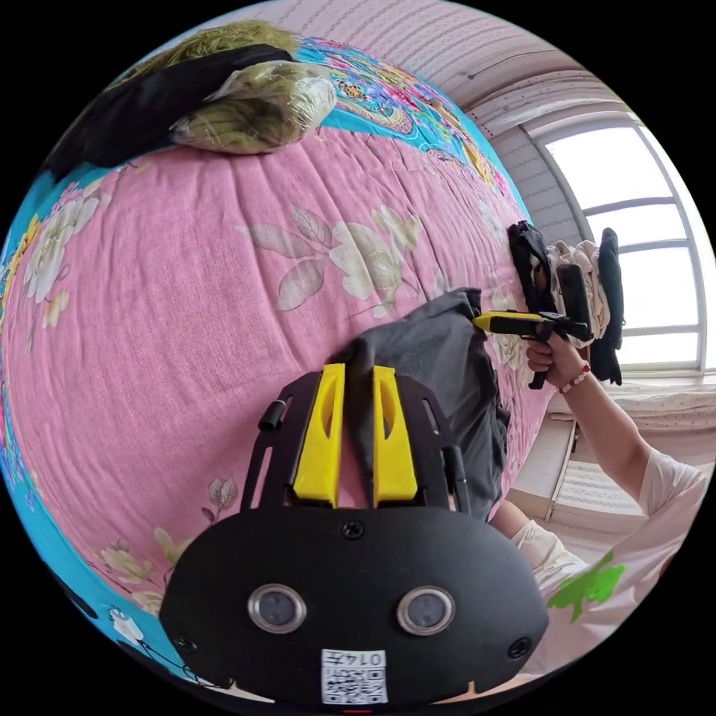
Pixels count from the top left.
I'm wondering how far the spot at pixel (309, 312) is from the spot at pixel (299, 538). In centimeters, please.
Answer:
14.8 centimeters
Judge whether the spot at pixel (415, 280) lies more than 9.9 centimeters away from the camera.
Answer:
Yep
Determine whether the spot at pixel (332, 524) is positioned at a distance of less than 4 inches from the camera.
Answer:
Yep
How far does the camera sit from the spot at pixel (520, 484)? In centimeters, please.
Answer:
102.8 centimeters
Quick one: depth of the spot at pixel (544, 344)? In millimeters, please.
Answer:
252 millimeters
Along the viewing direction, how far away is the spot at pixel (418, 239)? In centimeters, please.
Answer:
23.3 centimeters
